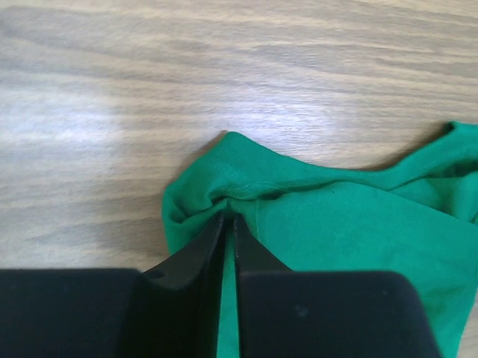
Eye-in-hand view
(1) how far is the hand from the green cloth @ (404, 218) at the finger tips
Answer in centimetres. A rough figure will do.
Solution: That's about 12 cm.
